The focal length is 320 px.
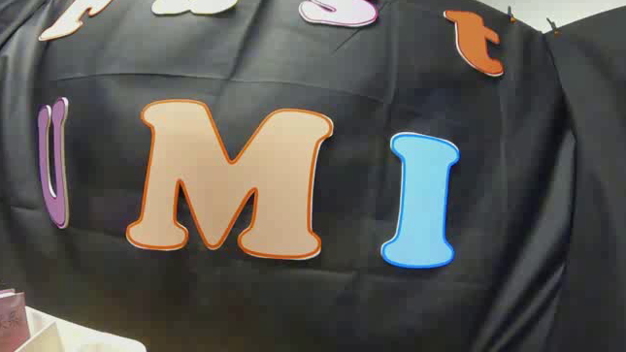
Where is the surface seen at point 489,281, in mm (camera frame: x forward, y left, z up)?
(655, -450, -285)

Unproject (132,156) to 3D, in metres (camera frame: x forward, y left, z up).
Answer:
(0.571, 0.372, 0.061)

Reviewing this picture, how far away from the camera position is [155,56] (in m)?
0.610

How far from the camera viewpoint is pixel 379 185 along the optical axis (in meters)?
0.638

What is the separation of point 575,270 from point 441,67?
0.736 metres

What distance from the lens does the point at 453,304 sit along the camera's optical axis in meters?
0.625

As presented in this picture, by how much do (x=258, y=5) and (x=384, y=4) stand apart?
328 mm

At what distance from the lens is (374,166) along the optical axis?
2.103ft

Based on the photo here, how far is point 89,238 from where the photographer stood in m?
0.523

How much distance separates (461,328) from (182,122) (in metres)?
0.832

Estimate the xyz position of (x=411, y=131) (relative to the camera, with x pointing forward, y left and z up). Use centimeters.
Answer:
(67.4, -22.0, 12.0)

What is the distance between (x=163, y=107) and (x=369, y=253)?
0.543 meters

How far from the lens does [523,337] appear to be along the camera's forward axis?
62.5cm

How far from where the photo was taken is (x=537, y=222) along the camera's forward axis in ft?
2.296

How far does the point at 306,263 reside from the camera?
586 mm

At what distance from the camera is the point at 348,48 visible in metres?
0.683

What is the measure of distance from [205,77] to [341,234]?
478 millimetres

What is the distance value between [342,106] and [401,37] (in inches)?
11.53
